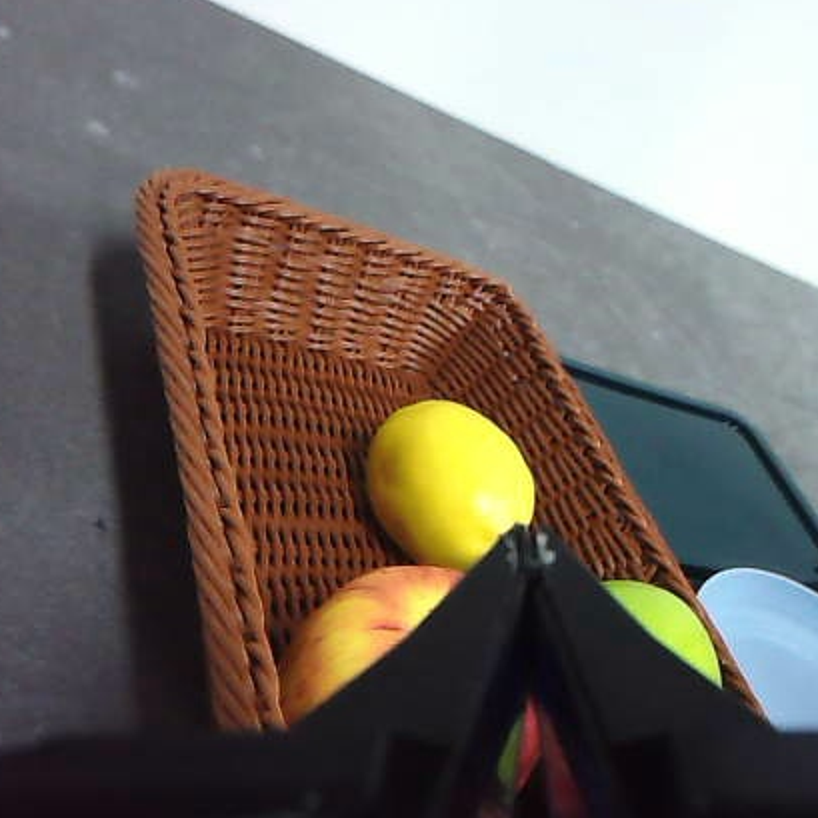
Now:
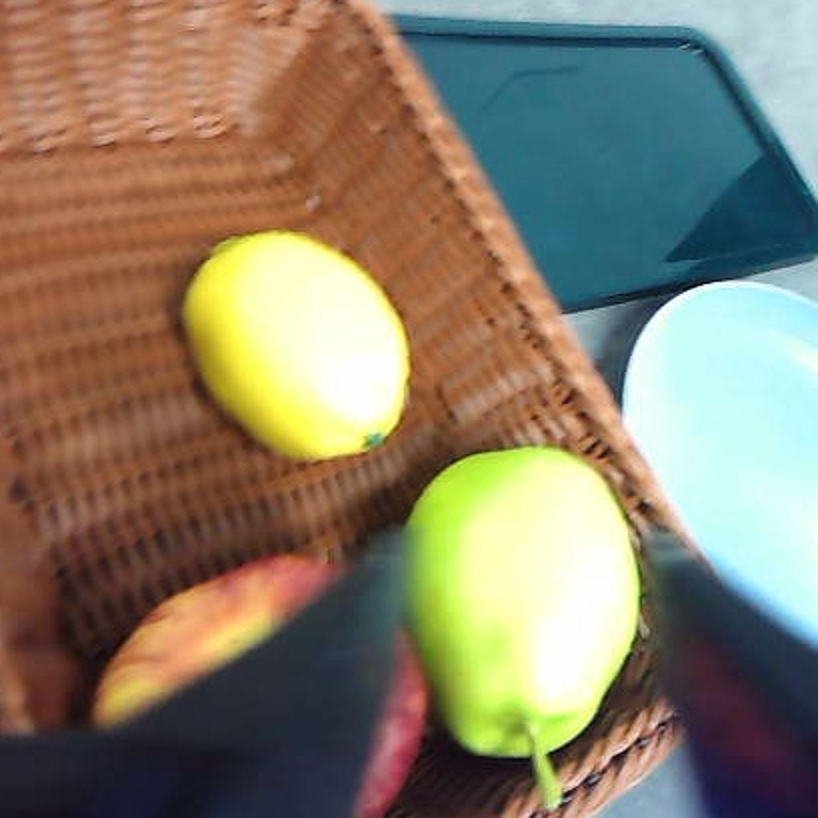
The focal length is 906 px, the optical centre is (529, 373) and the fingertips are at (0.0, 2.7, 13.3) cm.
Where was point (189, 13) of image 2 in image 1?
[400, 277]
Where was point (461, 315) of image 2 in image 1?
[568, 509]
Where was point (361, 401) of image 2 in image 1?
[504, 512]
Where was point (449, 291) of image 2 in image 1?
[559, 491]
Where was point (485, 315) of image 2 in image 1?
[589, 509]
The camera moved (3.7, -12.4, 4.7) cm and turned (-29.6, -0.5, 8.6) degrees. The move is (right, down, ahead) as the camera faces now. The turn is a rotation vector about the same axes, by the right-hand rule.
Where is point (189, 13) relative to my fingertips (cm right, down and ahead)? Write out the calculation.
Same point in image 1: (400, 277)
Lens distortion: small
With the camera's turn undone = (400, 277) rotated by (29.6, 0.5, -8.6) degrees = (325, -247)
Parallax in y = -247 − 13 = -260 px
Pixels from centre = -247 − 373 = -620 px
Depth = (focal length × move down − pixels from centre × move ahead) / parallax = (906 × (-12.4) − (-620) × 4.7) / (-260) = (-11234.4 − (-2914)) / (-260) = -8320.4 / (-260) = 32.0 cm
Right of the camera = (x − centre x) × depth / focal length = (189 − 529) × 32.0 / 906 = -12.0 cm
Down from the camera = (y − centre y) × depth / focal length = (13 − 373) × 32.0 / 906 = -12.7 cm
Offset = (right, down, depth) − fingertips = (-12.0, -12.7, 32.0) − (0.0, 2.7, 13.3) = (-12.0, -15.4, 18.7) cm
Between the fingers? no
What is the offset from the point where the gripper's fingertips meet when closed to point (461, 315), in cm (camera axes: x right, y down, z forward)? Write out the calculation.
Same point in image 1: (568, 509)
Lens distortion: small
With the camera's turn undone = (568, 509) rotated by (29.6, 0.5, -8.6) degrees = (563, 17)
Parallax in y = 17 − 315 = -298 px
Pixels from centre = 17 − 373 = -356 px
Depth = (focal length × move down − pixels from centre × move ahead) / parallax = (906 × (-12.4) − (-356) × 4.7) / (-298) = (-11234.4 − (-1673.2)) / (-298) = -9561.2 / (-298) = 32.1 cm
Right of the camera = (x − centre x) × depth / focal length = (461 − 529) × 32.1 / 906 = -2.4 cm
Down from the camera = (y − centre y) × depth / focal length = (315 − 373) × 32.1 / 906 = -2.1 cm
Offset = (right, down, depth) − fingertips = (-2.4, -2.1, 32.1) − (0.0, 2.7, 13.3) = (-2.4, -4.8, 18.8) cm
Between the fingers? no
